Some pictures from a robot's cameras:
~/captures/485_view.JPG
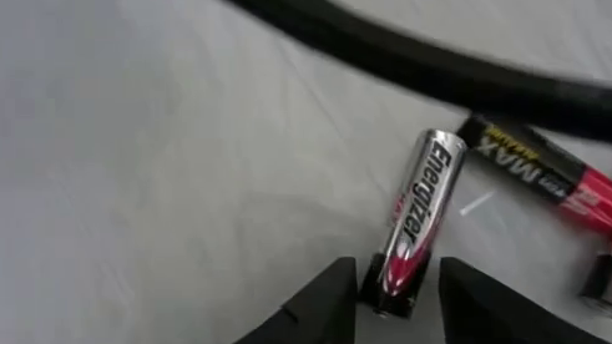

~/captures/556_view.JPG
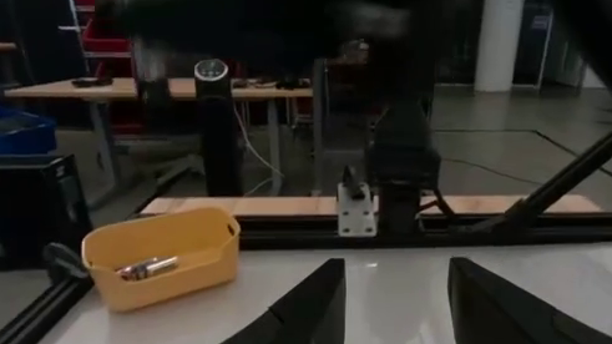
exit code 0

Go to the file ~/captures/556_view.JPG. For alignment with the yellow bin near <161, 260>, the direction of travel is left.
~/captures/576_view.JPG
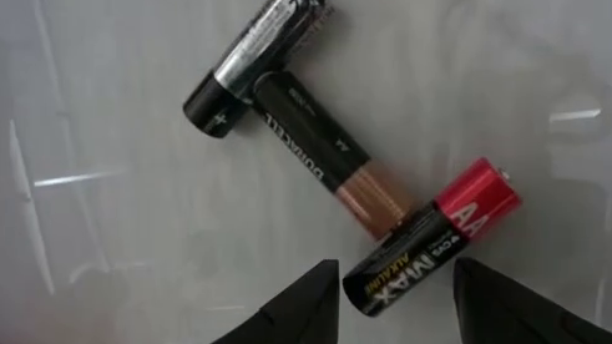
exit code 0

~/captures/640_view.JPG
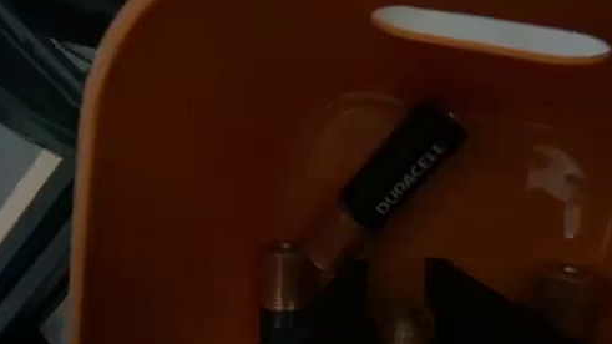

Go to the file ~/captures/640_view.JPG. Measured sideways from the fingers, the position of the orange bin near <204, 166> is 4.5 centimetres left.
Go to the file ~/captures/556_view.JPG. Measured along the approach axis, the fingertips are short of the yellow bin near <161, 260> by 32.8 centimetres.
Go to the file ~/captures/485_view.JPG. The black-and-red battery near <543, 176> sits 4.7 centimetres from the gripper's fingertips.
